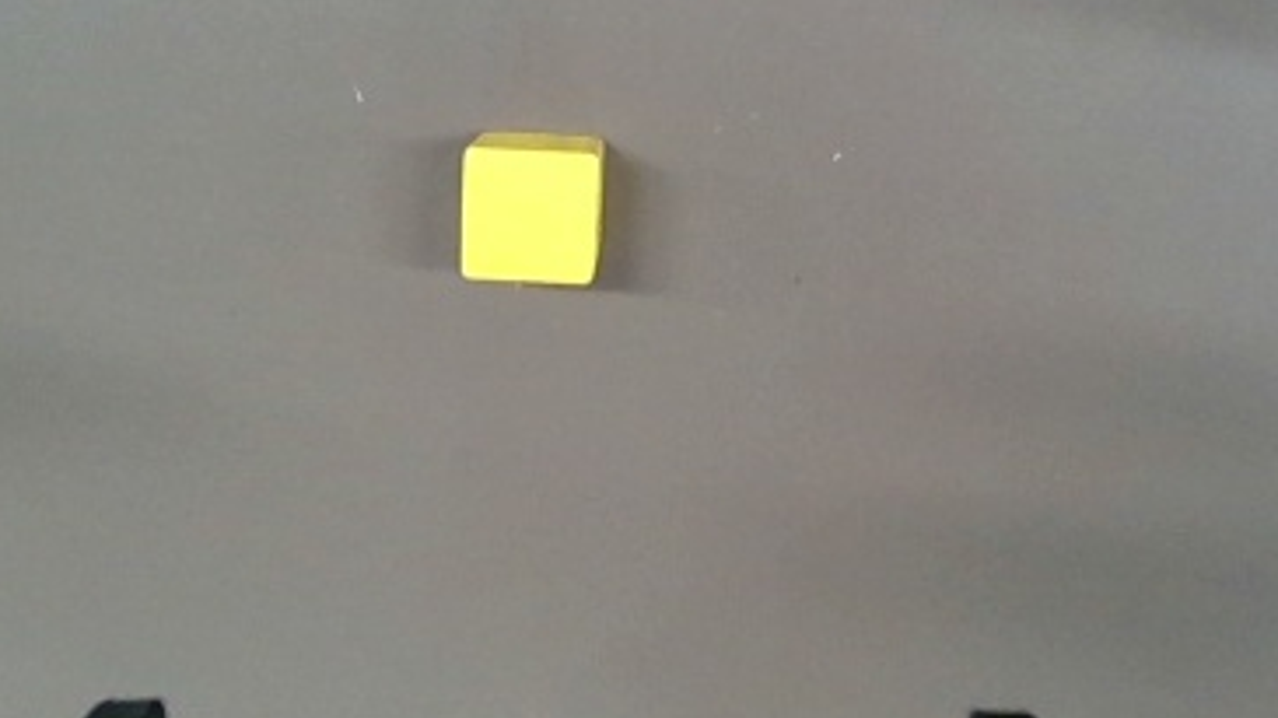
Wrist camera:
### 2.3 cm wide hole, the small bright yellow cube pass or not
No

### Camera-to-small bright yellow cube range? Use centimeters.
50.0

